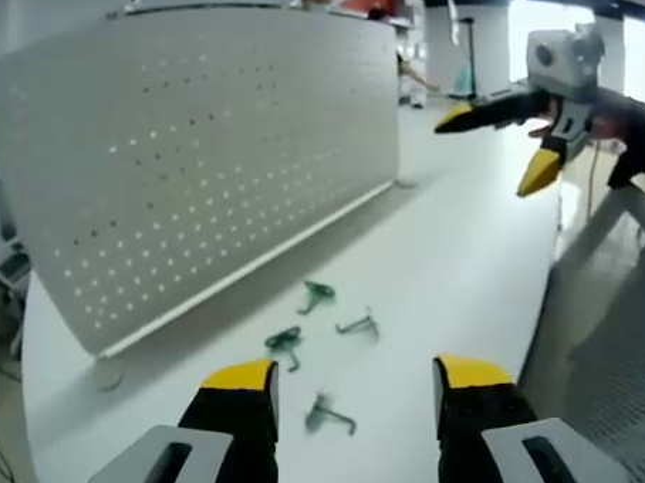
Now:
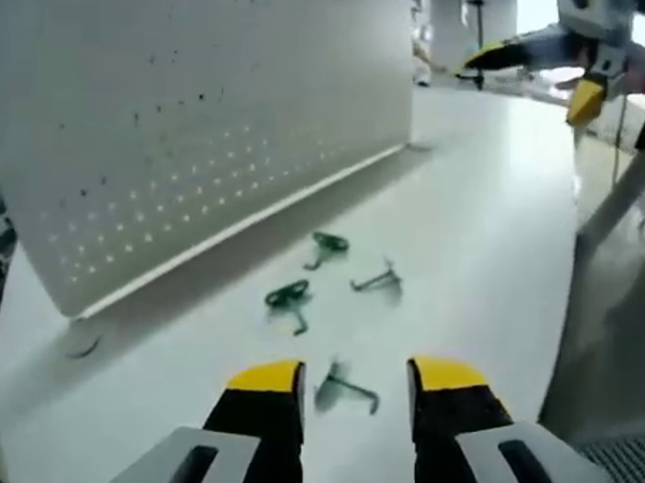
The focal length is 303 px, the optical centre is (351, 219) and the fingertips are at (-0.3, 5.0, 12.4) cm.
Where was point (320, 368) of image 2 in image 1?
[308, 398]
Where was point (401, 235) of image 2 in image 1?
[383, 280]
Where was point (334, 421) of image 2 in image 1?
[320, 441]
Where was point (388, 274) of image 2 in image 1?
[367, 319]
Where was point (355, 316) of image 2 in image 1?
[339, 356]
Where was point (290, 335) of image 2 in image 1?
[285, 372]
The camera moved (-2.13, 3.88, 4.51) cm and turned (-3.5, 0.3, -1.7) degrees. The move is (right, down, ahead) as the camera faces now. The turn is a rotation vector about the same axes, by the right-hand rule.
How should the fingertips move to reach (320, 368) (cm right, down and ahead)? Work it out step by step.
In image 1: (308, 398)
Lens distortion: too large to triangulate
Estimated depth ≈ 20.7 cm
Right of the camera ≈ -2.3 cm
Down from the camera ≈ 11.2 cm
From the fingertips = (right, down, depth) − fingertips = (-2.3, 11.2, 20.7) − (-0.3, 5.0, 12.4) = (-2.0, 6.2, 8.3) cm
Between the fingers? no
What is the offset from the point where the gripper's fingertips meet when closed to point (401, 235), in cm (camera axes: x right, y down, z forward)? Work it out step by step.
In image 1: (383, 280)
Lens distortion: small
With the camera's turn undone = (383, 280) rotated by (3.5, -0.3, 1.7) degrees = (380, 262)
Shift in y = 262 − 235 = 27 px
Pixels from centre = 262 − 219 = 43 px
Depth = (focal length × move down − pixels from centre × move ahead) ÷ shift = (303 × 3.88 − 43 × 4.51) ÷ 27 = (1175.64 − 193.93) ÷ 27 = 981.71 ÷ 27 = 36.4 cm
Right of the camera = (x − centre x) × depth ÷ focal length = (401 − 351) × 36.4 ÷ 303 = 6.0 cm
Down from the camera = (y − centre y) × depth ÷ focal length = (235 − 219) × 36.4 ÷ 303 = 1.9 cm
From the fingertips = (right, down, depth) − fingertips = (6.0, 1.9, 36.4) − (-0.3, 5.0, 12.4) = (6.3, -3.1, 24.0) cm
Between the fingers? no
